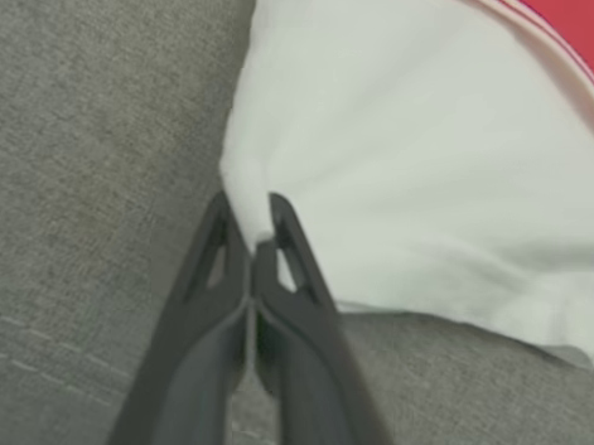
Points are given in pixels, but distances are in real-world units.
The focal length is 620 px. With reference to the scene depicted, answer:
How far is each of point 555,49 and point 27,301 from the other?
158 mm

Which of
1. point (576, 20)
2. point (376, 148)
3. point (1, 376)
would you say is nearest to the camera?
point (1, 376)

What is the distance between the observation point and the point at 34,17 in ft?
0.42

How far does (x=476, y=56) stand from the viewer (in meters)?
0.17

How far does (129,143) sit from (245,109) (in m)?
0.03

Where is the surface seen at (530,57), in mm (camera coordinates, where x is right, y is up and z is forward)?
(67, 48, 183)

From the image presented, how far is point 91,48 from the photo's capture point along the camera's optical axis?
0.430 ft

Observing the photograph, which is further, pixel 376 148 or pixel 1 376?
pixel 376 148

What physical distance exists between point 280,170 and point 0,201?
59 mm

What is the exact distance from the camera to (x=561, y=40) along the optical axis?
0.604 feet

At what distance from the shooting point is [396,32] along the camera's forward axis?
0.17 m

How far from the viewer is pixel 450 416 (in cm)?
15.3

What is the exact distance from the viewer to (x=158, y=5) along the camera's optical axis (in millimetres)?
140

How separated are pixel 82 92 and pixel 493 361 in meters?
0.12

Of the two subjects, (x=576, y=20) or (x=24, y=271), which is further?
(x=576, y=20)

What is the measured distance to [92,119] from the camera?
0.421ft

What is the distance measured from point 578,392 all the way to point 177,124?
125mm

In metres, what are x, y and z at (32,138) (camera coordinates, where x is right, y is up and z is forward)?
(-0.055, 0.018, 0.122)

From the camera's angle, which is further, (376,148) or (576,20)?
(576,20)

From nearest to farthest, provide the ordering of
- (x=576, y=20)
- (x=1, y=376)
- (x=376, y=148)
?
1. (x=1, y=376)
2. (x=376, y=148)
3. (x=576, y=20)

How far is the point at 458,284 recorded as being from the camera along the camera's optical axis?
0.524 feet

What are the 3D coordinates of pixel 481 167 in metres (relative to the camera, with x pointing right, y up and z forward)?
(0.048, 0.015, 0.166)
